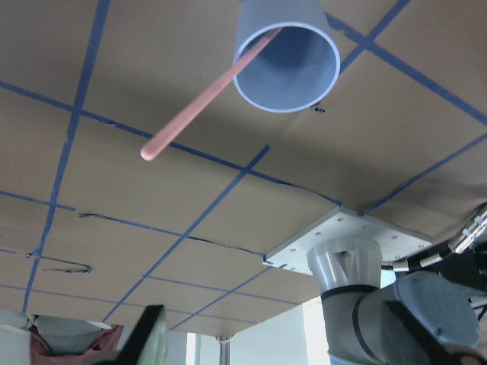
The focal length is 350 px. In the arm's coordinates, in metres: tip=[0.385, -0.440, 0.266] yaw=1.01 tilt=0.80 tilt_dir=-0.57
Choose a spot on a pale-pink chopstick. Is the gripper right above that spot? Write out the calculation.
Pale-pink chopstick: at (179, 122)
Where the gripper would land: (260, 55)
Offset right in the picture ≈ -0.048 m
Offset up in the picture ≈ 0.033 m, after correcting for the viewing angle (in raw pixels, the point is below the landing spot)
Picture right, in the arm's axes = (cos(yaw), sin(yaw)) = (cos(1.01), sin(1.01)) = (0.532, 0.847)
Picture up, in the arm's axes = (-sin(yaw), cos(yaw)) = (-0.847, 0.532)
Move = offset right × picture right + offset up × picture up = -0.048 × (0.532, 0.847) + 0.033 × (-0.847, 0.532) = (-0.053, -0.023) m
Target = tip + move = (0.385, -0.440) + (-0.053, -0.023) = (0.332, -0.463) m
Length of the move = √((-0.053)² + (-0.023)²) = 0.058 m
Lined up (within 0.02 m)? 0.058 ≥ 0.02, so no
